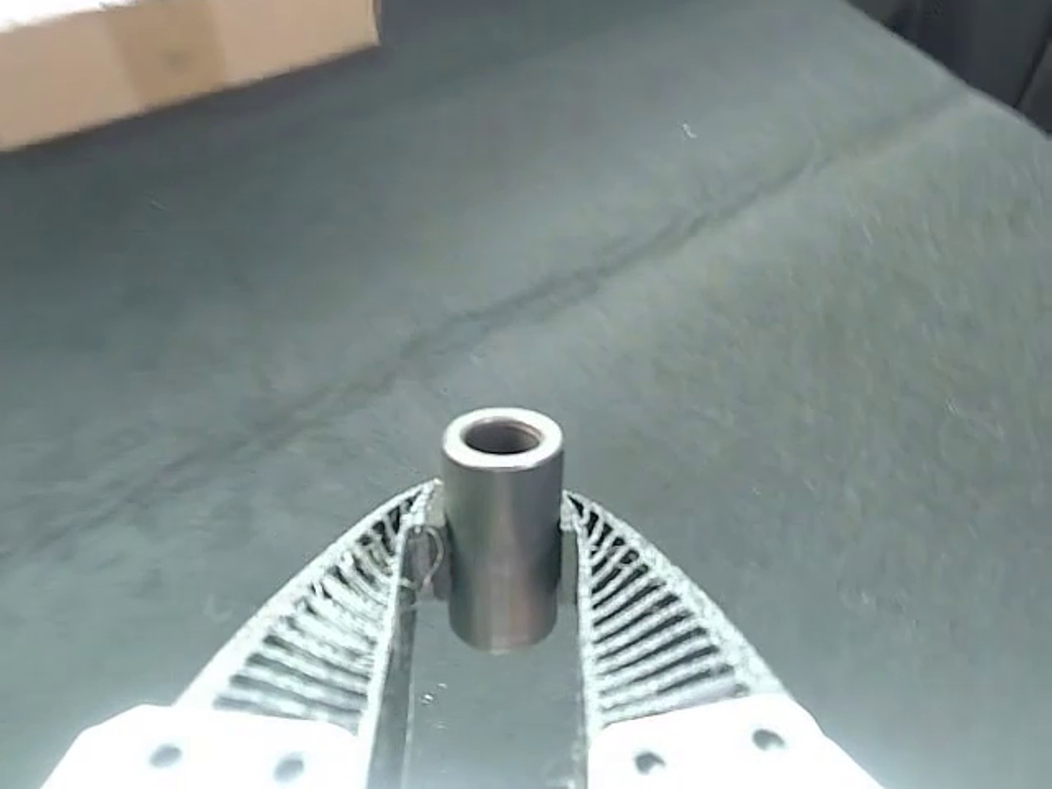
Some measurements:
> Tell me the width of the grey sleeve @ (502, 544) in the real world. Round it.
2cm
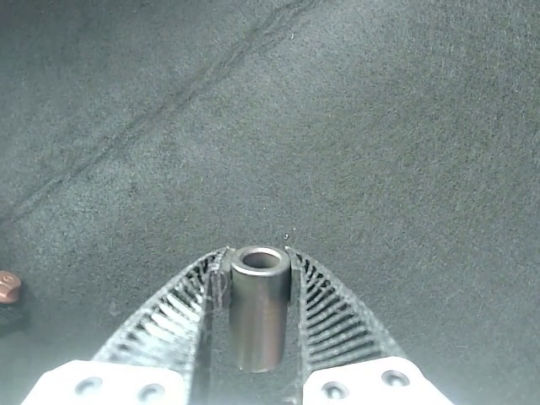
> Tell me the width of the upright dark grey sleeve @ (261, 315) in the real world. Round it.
2cm
